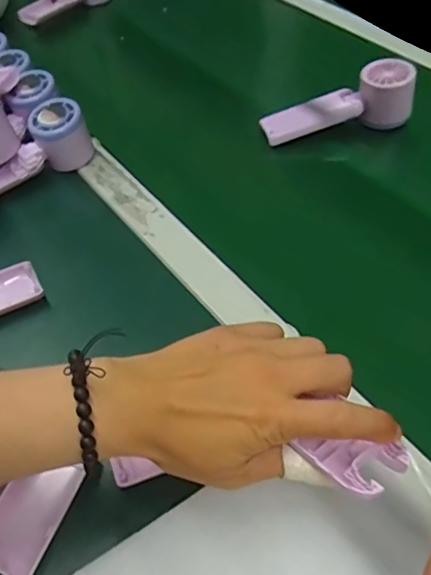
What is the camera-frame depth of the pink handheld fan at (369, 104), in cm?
59.7
